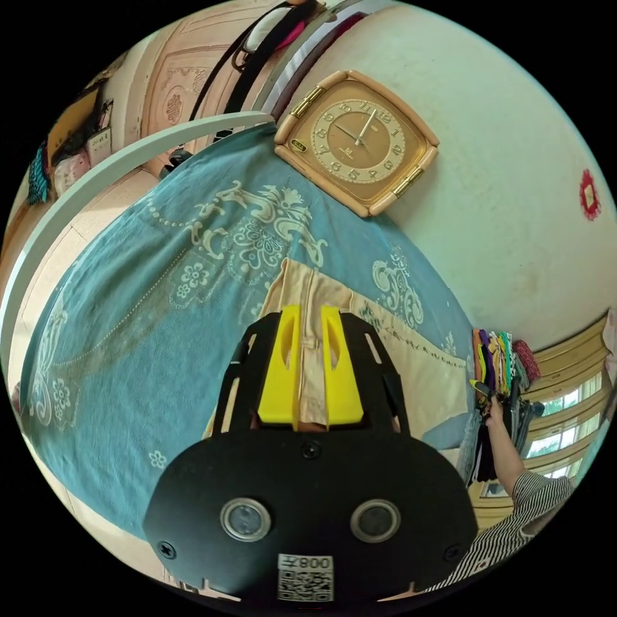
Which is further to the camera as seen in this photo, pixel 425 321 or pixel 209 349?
pixel 425 321

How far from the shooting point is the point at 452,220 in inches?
19.22

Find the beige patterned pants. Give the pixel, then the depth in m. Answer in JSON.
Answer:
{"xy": [411, 366], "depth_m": 0.373}

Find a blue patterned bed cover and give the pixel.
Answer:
(128,308)

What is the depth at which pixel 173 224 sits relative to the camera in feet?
0.650

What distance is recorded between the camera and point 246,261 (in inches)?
9.76

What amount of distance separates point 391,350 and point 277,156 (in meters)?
0.557

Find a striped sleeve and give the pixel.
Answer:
[538, 493]

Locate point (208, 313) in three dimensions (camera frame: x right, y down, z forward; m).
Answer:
(-0.127, -0.001, 0.202)

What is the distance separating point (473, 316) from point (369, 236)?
0.931 metres

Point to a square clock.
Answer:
(357, 141)

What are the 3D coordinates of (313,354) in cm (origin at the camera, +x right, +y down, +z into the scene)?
(0.2, 5.5, 24.2)

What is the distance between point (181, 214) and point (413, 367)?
54.5cm

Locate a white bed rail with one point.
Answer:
(96, 180)

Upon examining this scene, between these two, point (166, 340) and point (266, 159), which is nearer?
point (166, 340)

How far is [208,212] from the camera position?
22.9 cm

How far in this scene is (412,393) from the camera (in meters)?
0.350

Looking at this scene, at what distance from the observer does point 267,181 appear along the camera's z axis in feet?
1.055

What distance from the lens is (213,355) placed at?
0.191 metres

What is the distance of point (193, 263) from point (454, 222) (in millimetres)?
789

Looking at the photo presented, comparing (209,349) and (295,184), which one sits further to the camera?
(295,184)

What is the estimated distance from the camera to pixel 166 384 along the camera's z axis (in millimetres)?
151
